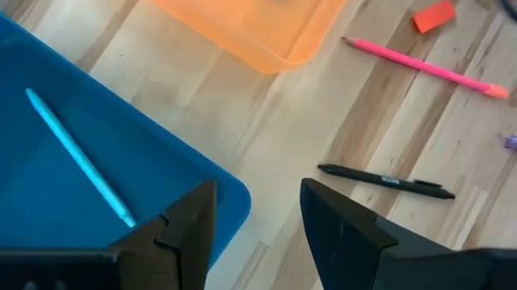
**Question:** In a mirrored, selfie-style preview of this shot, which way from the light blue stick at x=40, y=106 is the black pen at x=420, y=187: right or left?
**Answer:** left

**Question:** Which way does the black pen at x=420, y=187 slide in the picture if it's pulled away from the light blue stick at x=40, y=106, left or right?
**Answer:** right

